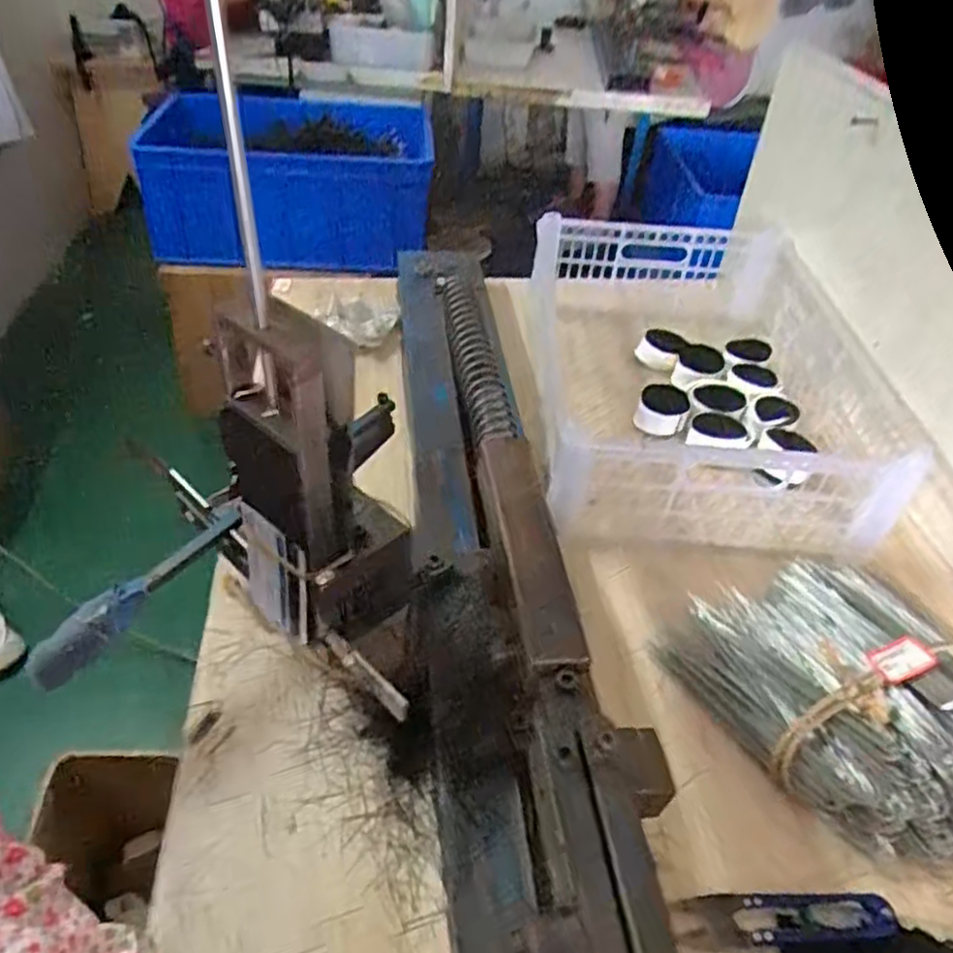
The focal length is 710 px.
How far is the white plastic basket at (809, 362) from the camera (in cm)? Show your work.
Edges: (543, 431), (924, 431)
Real span ≈ 37.7 cm
Apparent span = 924 − 543 = 381 px
Depth = focal length × real span ÷ apparent span = 710 × 37.7 ÷ 381 = 70.3 cm
